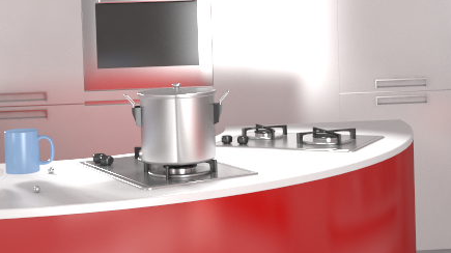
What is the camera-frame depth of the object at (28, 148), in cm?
222.9
